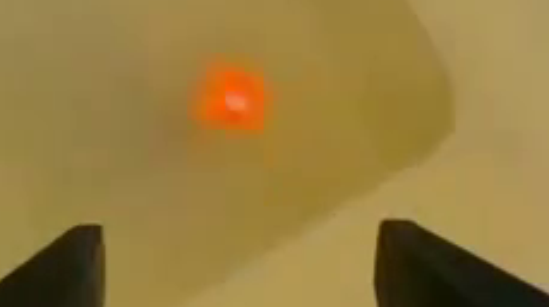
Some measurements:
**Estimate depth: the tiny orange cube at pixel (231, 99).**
21.3 centimeters

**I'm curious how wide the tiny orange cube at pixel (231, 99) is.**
1.8 centimeters

